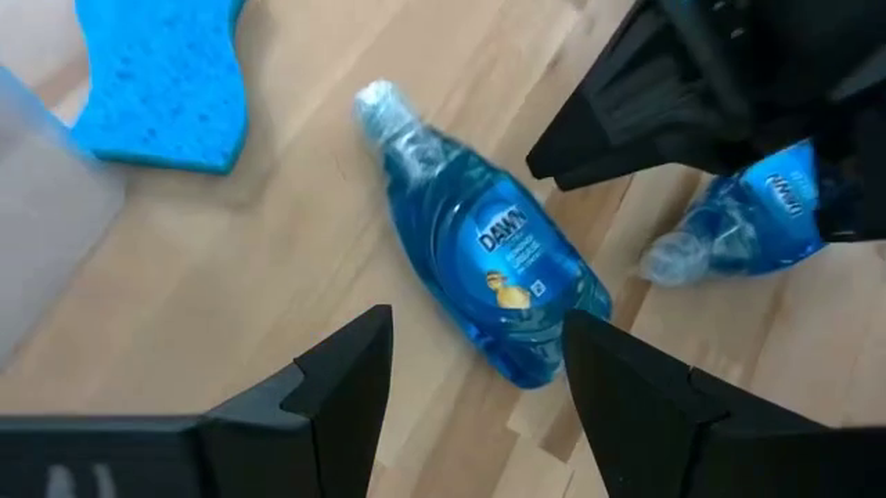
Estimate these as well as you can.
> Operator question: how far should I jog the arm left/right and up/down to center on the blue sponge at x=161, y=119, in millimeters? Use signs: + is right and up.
-139, 44
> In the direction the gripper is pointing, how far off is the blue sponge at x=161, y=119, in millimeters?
111
